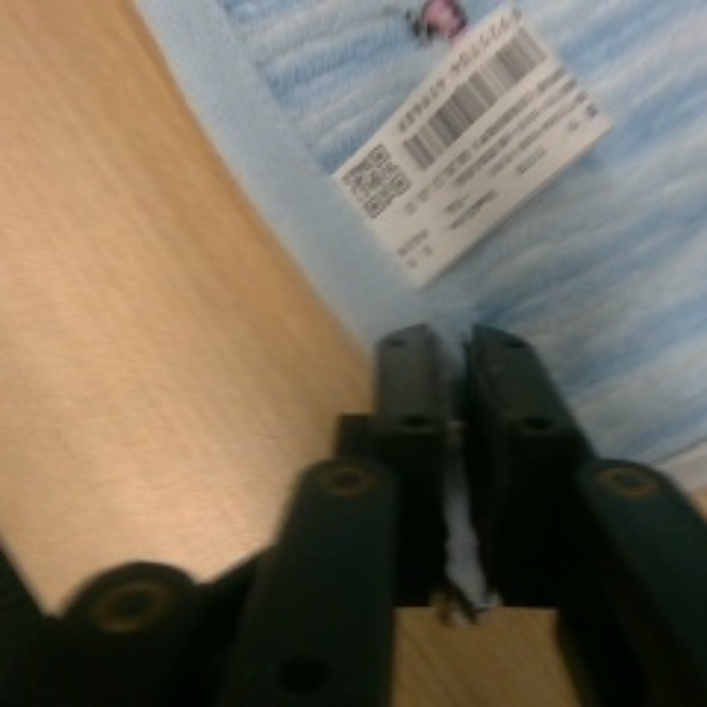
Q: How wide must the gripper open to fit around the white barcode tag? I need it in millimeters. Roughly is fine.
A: ~30mm
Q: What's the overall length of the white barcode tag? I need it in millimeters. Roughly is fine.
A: ~48mm
